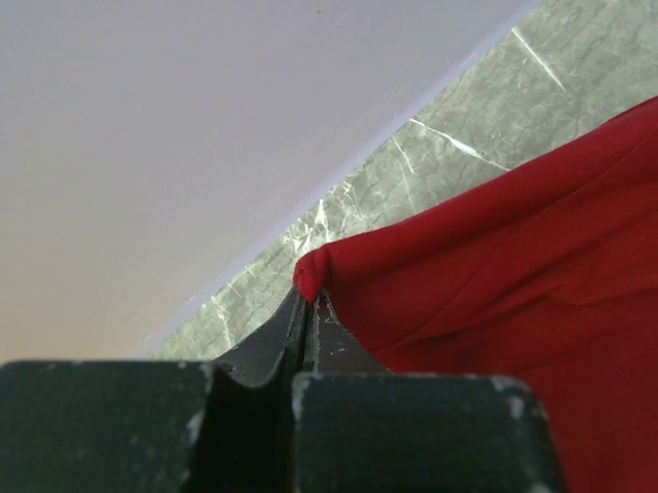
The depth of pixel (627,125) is 7.1 in.
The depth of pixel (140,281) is 10.6 in.
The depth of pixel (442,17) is 9.9 in.
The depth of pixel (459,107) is 10.6 in.
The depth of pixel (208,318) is 11.6 in.
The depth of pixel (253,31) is 7.7 in.
